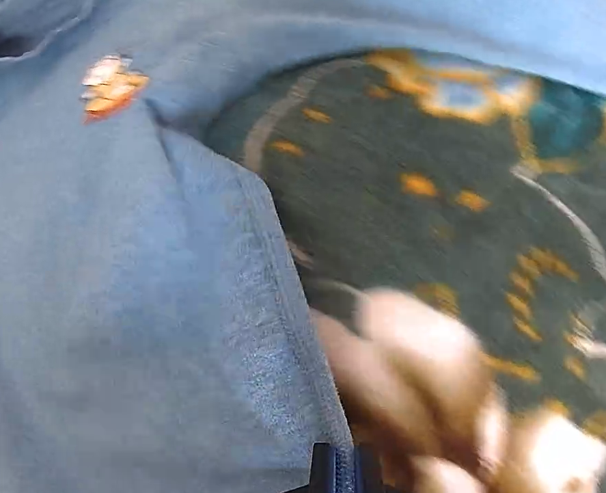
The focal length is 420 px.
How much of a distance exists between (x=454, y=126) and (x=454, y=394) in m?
0.093

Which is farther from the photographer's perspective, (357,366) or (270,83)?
(270,83)

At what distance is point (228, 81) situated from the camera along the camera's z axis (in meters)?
0.186

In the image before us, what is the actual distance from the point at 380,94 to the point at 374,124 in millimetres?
16

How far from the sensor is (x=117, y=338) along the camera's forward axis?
0.152 metres

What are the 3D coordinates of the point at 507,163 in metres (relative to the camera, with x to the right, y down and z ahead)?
(0.068, -0.032, 0.130)

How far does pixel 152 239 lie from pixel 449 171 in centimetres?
11.1

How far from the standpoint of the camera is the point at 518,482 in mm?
100

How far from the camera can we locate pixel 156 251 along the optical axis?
155mm

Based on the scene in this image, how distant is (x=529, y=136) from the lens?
0.132 m

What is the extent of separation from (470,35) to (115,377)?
0.201 meters

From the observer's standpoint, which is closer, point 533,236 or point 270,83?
point 533,236

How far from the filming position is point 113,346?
151 millimetres

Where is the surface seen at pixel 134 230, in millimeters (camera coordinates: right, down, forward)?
(-68, -9, 162)

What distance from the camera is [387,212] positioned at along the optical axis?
13.6cm

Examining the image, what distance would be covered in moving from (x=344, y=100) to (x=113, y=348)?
13.2 cm

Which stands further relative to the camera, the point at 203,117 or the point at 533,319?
the point at 203,117

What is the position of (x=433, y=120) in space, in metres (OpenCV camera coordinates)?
(0.046, -0.048, 0.144)

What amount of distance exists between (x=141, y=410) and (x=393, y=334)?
0.096 m

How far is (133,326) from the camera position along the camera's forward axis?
150 millimetres

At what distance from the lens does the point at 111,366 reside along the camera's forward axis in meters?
0.149
